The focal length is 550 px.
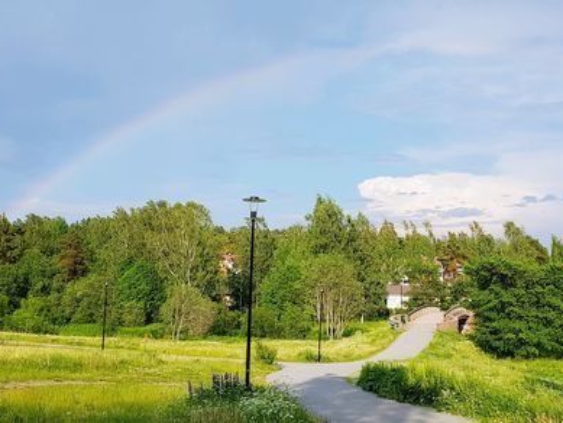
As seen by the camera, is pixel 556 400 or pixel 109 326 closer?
pixel 556 400

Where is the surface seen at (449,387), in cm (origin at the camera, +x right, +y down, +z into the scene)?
(549, 575, 1753)

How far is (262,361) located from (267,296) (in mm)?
40916

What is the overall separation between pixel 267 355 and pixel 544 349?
28.5 metres

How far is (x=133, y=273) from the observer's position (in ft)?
260

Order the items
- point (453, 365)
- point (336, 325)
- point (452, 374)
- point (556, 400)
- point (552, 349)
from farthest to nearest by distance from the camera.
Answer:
point (336, 325) → point (552, 349) → point (453, 365) → point (452, 374) → point (556, 400)

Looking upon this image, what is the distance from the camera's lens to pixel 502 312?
5122cm

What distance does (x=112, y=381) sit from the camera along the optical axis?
27.0 meters

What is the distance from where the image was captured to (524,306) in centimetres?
5067

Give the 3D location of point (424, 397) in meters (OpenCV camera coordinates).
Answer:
(4.79, 6.21, 17.97)

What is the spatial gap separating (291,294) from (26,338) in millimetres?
32035

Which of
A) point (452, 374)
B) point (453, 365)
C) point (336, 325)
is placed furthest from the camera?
point (336, 325)

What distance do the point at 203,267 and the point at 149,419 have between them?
6185 centimetres

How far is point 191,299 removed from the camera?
66184mm

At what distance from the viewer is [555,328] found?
161 feet

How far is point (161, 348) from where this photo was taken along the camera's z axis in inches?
2014

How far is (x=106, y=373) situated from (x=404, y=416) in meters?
20.0

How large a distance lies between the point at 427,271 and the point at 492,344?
2868 centimetres

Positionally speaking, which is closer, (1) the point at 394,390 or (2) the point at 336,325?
(1) the point at 394,390

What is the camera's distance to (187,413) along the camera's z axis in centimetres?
1400

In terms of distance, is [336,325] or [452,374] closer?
[452,374]

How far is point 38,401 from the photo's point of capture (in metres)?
18.7

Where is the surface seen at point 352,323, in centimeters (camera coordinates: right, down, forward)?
(971, 1531, 7423)
